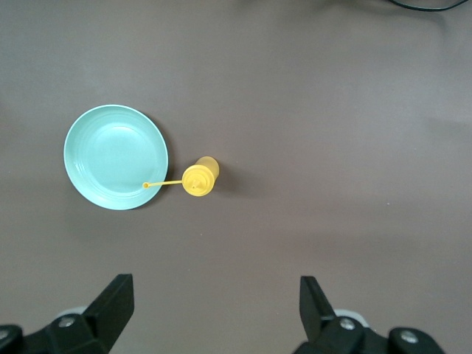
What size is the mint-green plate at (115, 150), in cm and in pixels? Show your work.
Physical span ≈ 20.0 cm
Edge pixels: (116, 105), (116, 209)
Span in the image = 209 - 105 = 104 px
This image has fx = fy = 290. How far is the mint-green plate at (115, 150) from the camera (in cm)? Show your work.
Depth = focal length · physical span / span in the image = 290 · 20.0 / 104 = 55.8 cm
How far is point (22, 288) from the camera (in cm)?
60.6
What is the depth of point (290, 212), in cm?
57.2
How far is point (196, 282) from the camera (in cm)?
59.9
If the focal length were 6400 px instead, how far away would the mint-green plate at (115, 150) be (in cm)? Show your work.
Depth = focal length · physical span / span in the image = 6400 · 20.0 / 104 = 1230.8 cm
